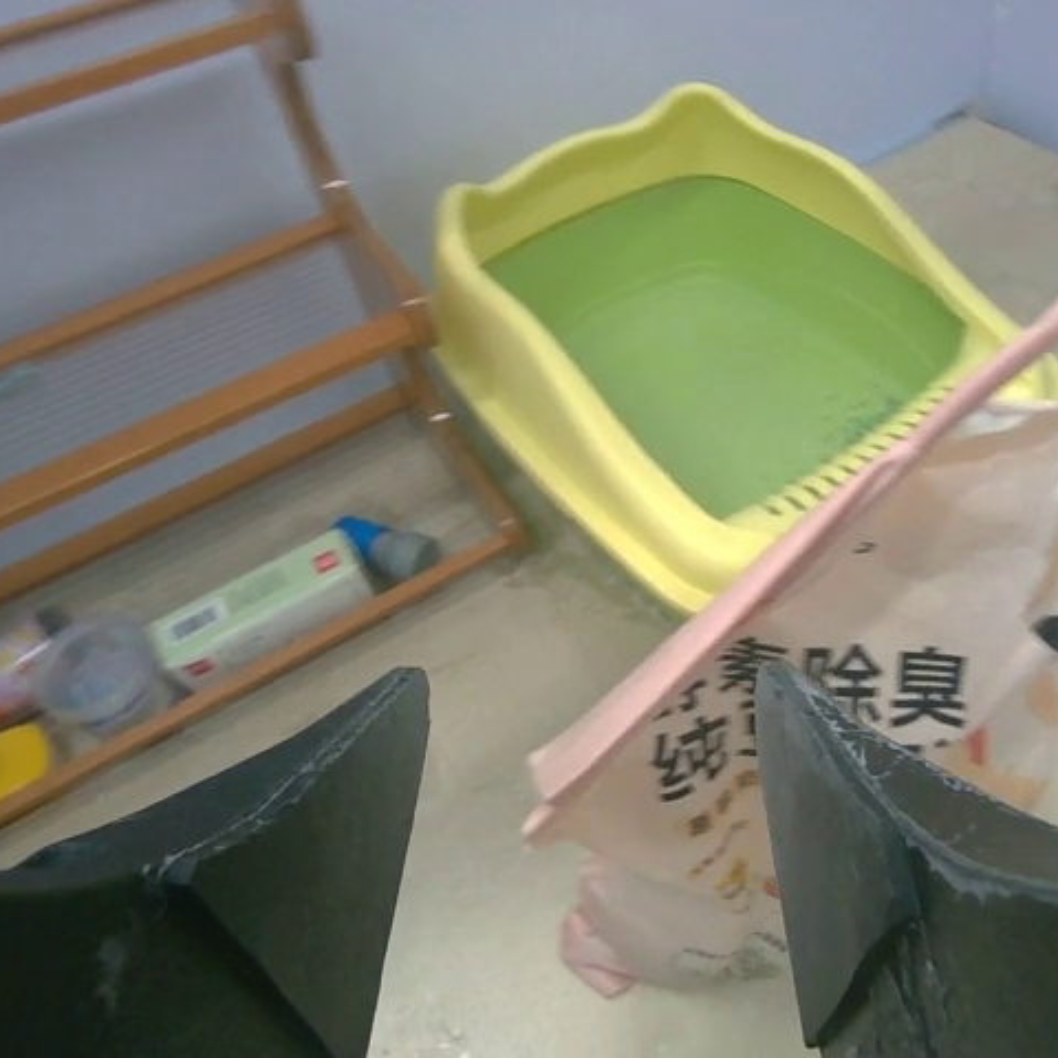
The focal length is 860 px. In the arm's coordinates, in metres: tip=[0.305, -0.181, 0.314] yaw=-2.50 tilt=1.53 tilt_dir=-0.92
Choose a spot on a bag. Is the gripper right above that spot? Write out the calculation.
Bag: at (926, 605)
Where the gripper would land: (678, 1025)
Gap right in the picture ≈ 0.082 m
Gap up in the picture ≈ 0.062 m
Picture right, in the arm's axes = (cos(yaw), sin(yaw)) = (cos(-2.50), sin(-2.50)) = (-0.801, -0.598)
Picture up, in the arm's axes = (-sin(yaw), cos(yaw)) = (0.598, -0.801)
Move = gap right · picture right + gap up · picture up = 0.082 · (-0.801, -0.598) + 0.062 · (0.598, -0.801) = (-0.029, -0.099) m
New position = tip + move = (0.305, -0.181) + (-0.029, -0.099) = (0.276, -0.280) m
Length of the move = √((-0.029)² + (-0.099)²) = 0.103 m
Lined up (within 0.02 m)? 0.103 ≥ 0.02, so no
